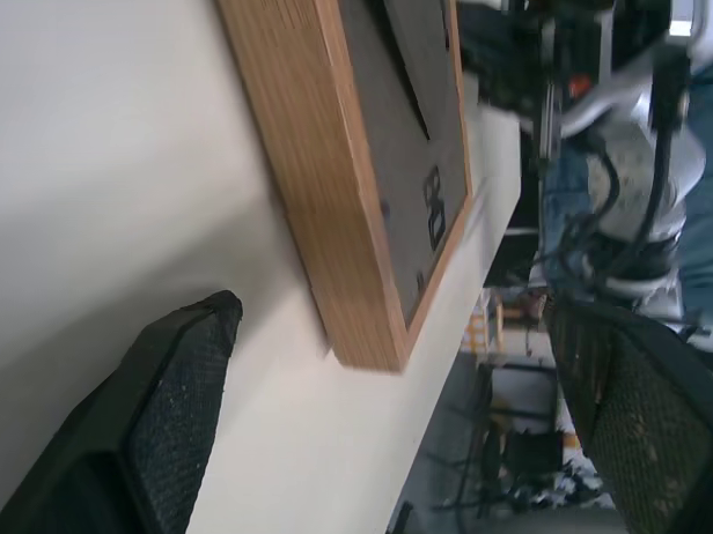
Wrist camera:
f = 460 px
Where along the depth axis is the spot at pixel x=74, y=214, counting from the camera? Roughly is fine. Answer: 7 centimetres
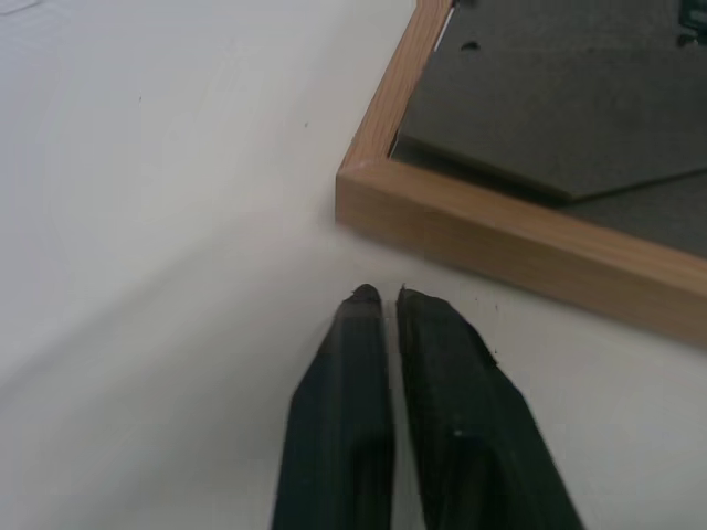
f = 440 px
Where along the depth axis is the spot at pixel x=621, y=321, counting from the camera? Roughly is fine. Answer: 10 centimetres
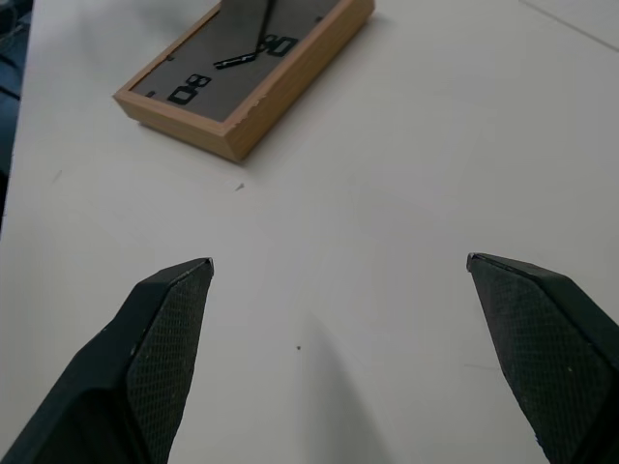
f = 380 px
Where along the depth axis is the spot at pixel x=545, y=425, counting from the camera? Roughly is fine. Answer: 7 centimetres
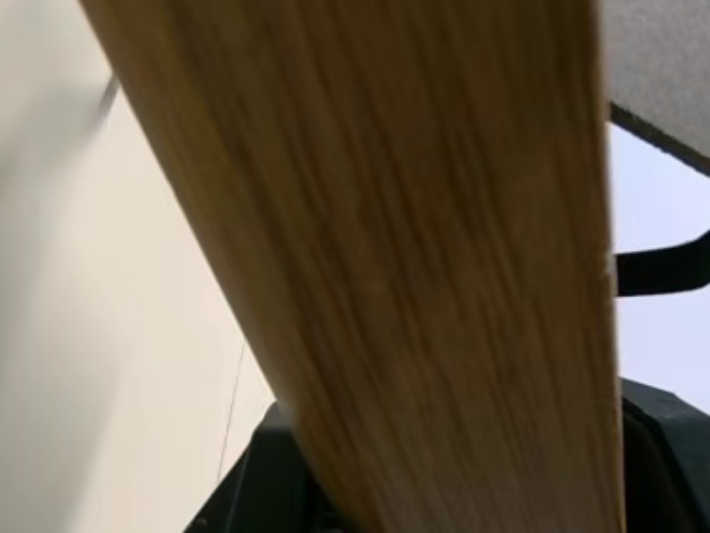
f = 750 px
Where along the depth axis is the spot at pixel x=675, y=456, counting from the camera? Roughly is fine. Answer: 7 centimetres
